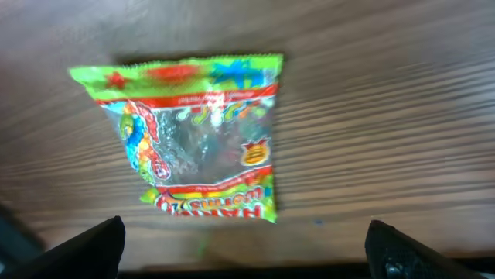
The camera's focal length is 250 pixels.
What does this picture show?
A small, colourful plastic packet with green and red edges lies on a brown wood-grain surface, with dark gripper tips at the bottom of the view.
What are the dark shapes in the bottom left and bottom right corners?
They look like the black fingertips of the gripper.
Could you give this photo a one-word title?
Packet
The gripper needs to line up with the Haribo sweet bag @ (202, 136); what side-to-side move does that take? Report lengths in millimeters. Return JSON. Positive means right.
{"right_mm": -32}
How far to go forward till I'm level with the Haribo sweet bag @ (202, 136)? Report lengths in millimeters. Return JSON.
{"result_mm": 98}
